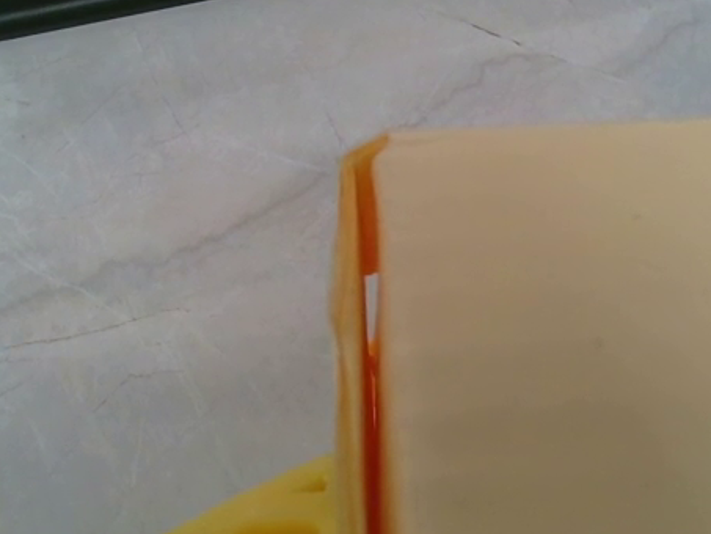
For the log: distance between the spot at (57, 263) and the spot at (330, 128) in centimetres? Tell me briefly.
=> The distance is about 8.2 centimetres.
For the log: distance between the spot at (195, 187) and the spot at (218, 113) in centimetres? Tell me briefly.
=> The distance is about 2.7 centimetres.
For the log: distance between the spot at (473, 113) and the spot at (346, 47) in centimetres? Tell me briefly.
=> The distance is about 4.7 centimetres.
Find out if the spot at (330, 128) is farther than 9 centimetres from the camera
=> yes
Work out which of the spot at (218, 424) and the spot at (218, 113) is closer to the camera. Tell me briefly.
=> Looks like the spot at (218, 424).
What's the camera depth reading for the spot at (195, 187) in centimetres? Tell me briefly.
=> It's roughly 17.1 centimetres from the lens.
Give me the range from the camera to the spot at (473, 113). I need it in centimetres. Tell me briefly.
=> Maybe 17.8 centimetres.
